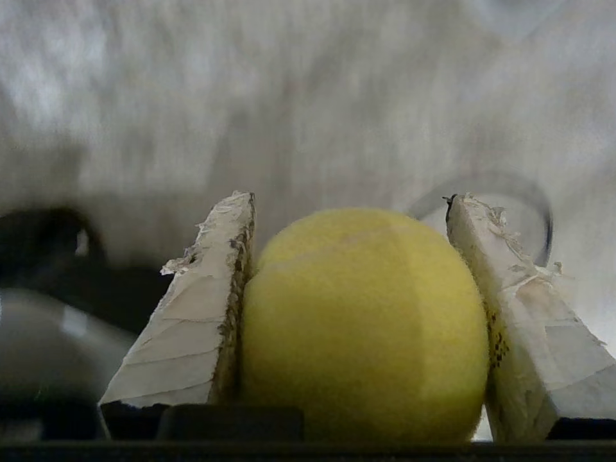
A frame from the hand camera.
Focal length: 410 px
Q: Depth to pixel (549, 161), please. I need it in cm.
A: 50.4
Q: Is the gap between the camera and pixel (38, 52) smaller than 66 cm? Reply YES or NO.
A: YES.
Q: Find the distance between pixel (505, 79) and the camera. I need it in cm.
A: 46.6
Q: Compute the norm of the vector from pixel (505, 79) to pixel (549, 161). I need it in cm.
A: 12.1
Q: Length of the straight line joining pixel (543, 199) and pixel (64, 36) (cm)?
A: 60.3
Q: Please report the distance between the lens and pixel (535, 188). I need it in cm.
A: 51.8
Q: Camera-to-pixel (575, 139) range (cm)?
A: 49.2
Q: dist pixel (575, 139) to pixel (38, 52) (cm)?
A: 63.6
